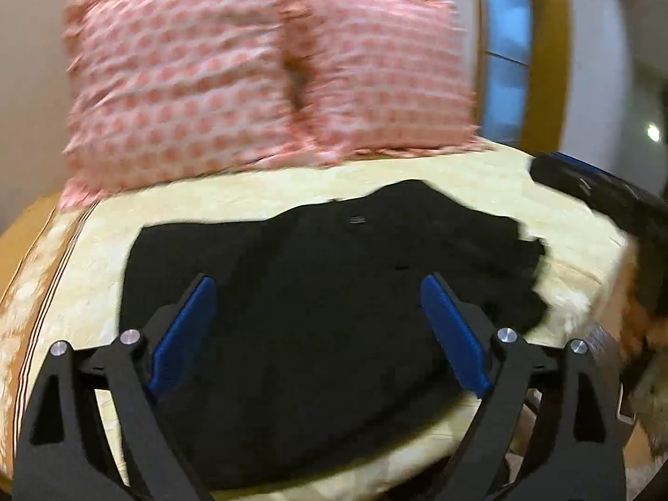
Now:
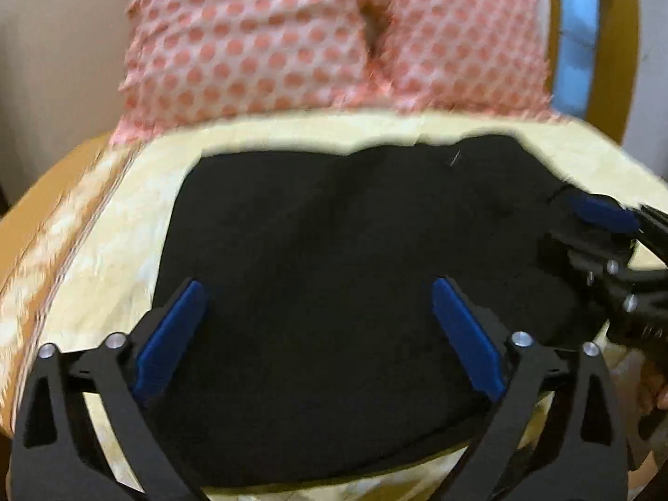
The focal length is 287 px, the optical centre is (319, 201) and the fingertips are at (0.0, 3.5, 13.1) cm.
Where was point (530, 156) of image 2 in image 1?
[441, 196]
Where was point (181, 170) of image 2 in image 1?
[126, 236]
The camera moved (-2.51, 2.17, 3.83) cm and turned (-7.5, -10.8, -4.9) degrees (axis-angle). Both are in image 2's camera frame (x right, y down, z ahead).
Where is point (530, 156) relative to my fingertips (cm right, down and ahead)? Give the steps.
In image 1: (441, 196)
Lens distortion: too large to triangulate
Estimated depth ≈ 21.1 cm
Right of the camera ≈ 19.6 cm
Down from the camera ≈ -4.2 cm
From the fingertips = (right, down, depth) - fingertips = (19.6, -4.2, 21.1) - (0.0, 3.5, 13.1) = (19.6, -7.7, 8.0) cm
Between the fingers? no
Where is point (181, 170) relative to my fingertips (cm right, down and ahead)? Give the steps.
In image 1: (126, 236)
Lens distortion: too large to triangulate
Estimated depth ≈ 29.7 cm
Right of the camera ≈ -15.7 cm
Down from the camera ≈ -3.6 cm
From the fingertips = (right, down, depth) - fingertips = (-15.7, -3.6, 29.7) - (0.0, 3.5, 13.1) = (-15.7, -7.1, 16.6) cm
Between the fingers? no
